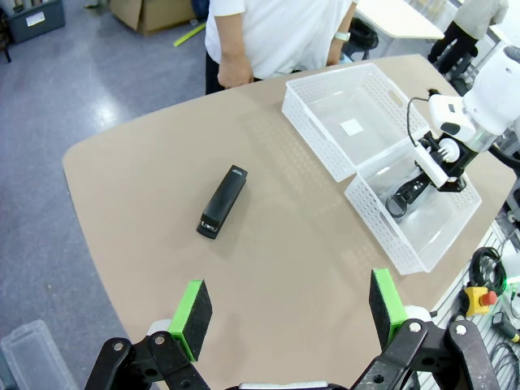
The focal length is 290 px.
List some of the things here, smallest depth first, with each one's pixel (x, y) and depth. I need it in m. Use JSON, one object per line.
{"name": "black stapler", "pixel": [214, 214], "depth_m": 0.406}
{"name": "white table", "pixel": [287, 275], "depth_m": 0.449}
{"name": "white plastic basket", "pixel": [414, 242], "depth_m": 0.534}
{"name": "white plastic basket", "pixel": [352, 117], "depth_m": 0.640}
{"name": "white table", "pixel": [396, 19], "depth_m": 1.080}
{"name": "black chair", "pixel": [364, 38], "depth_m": 1.600}
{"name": "black chair", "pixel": [463, 64], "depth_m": 2.502}

